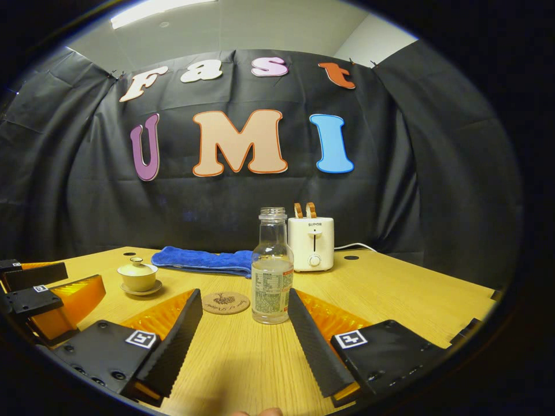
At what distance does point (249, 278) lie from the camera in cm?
48.8

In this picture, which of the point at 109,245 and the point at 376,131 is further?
the point at 376,131

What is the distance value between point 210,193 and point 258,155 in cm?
28.1

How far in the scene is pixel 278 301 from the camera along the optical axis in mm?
249

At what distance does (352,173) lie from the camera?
801mm

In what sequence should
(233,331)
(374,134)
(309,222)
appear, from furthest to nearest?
(374,134) > (309,222) > (233,331)

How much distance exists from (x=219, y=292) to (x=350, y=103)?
3.774ft

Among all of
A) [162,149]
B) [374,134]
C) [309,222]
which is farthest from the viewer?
[374,134]

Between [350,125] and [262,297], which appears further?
[350,125]

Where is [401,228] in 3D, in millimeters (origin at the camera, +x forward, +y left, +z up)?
(802, -660, -112)

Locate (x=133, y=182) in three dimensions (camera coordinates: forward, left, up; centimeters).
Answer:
(66.2, 66.7, 14.8)

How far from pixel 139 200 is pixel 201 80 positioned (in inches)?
33.02

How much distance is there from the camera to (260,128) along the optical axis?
0.763 metres

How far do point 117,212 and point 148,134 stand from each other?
0.463m

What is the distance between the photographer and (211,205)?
2.486 feet

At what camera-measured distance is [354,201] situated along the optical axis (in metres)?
0.799

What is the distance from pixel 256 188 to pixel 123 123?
2.991 feet

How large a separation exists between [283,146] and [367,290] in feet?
2.300

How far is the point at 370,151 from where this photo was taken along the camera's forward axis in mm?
811

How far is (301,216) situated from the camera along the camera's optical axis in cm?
63.5

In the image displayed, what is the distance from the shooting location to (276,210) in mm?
276

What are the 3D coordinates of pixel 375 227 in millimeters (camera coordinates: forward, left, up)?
(813, -490, -105)
